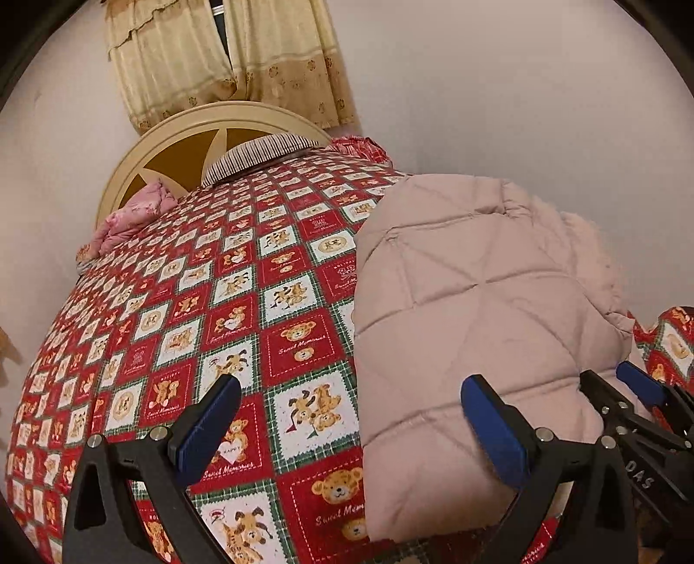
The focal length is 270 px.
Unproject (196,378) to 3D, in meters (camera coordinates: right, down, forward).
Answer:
(-0.198, 0.103, 0.292)

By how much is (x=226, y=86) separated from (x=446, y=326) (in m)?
1.899

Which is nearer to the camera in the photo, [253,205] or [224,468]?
[224,468]

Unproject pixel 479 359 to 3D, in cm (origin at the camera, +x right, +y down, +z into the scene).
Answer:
(6.5, 3.1, 12.1)

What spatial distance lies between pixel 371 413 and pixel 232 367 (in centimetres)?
22.5

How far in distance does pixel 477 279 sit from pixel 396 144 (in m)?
2.050

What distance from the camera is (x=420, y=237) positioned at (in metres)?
0.206

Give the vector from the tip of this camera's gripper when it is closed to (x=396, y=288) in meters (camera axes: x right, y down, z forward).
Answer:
(0.033, -0.041, 0.055)

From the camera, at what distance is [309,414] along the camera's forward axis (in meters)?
0.239

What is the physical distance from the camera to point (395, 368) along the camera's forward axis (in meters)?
0.144

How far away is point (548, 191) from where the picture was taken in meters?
0.940

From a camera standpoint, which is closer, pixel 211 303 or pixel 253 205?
pixel 211 303

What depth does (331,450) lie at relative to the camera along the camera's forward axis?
0.681 feet

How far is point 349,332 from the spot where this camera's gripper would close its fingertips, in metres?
0.184

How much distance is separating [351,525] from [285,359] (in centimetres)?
19.6

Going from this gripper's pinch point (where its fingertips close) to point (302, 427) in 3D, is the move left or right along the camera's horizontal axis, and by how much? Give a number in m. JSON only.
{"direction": "left", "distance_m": 0.045}

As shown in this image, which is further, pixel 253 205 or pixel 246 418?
pixel 253 205

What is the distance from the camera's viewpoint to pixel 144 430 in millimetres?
232

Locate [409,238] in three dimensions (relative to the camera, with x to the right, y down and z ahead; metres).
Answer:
(0.048, -0.048, 0.209)

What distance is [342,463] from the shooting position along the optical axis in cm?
19.7

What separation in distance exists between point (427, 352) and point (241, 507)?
0.209 m

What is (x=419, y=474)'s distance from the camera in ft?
0.316

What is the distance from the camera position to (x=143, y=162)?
3.910ft

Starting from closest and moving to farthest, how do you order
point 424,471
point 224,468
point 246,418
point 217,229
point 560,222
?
point 424,471 < point 560,222 < point 224,468 < point 246,418 < point 217,229

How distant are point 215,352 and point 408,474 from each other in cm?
30.6

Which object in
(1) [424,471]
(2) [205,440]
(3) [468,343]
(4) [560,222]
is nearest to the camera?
(2) [205,440]

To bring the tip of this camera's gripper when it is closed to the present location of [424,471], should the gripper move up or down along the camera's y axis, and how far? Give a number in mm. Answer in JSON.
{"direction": "down", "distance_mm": 41}
